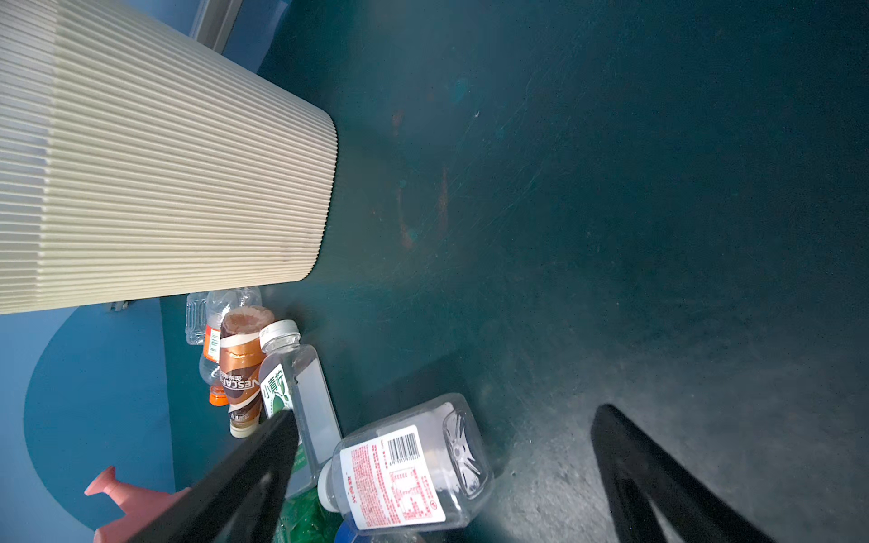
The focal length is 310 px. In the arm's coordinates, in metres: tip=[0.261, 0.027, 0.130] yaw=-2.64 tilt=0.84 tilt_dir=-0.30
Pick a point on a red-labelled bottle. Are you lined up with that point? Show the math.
Red-labelled bottle: at (403, 473)
Going straight down, the gripper lands at: (552, 350)
Error right in the image ≈ -0.083 m
Error up in the image ≈ -0.075 m
Image right, in the arm's axes = (cos(yaw), sin(yaw)) = (cos(-2.64), sin(-2.64)) = (-0.877, -0.481)
Image up, in the arm's axes = (-sin(yaw), cos(yaw)) = (0.481, -0.877)
Move = error right × image right + error up × image up = -0.083 × (-0.877, -0.481) + (-0.075) × (0.481, -0.877) = (0.037, 0.106) m
New position = tip + move = (0.261, 0.027) + (0.037, 0.106) = (0.298, 0.133) m
Length of the move = √(0.037² + 0.106²) = 0.112 m
Lined up (within 0.02 m)? 0.112 ≥ 0.02, so no
